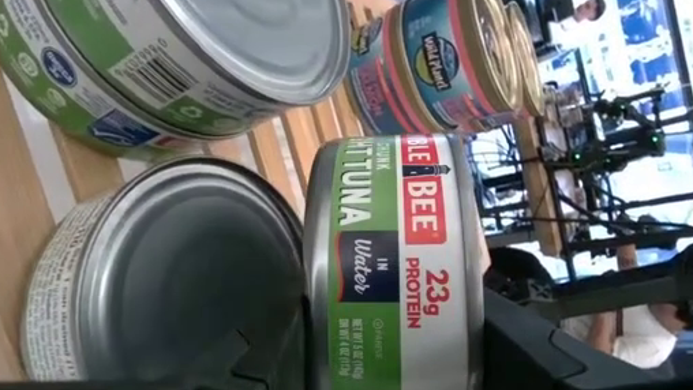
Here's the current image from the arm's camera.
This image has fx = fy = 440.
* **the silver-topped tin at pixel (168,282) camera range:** 101 mm.
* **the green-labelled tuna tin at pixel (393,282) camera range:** 78 mm.
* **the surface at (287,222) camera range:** 132 mm.
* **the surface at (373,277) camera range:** 79 mm.
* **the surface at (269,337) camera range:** 70 mm.
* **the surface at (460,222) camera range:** 82 mm.
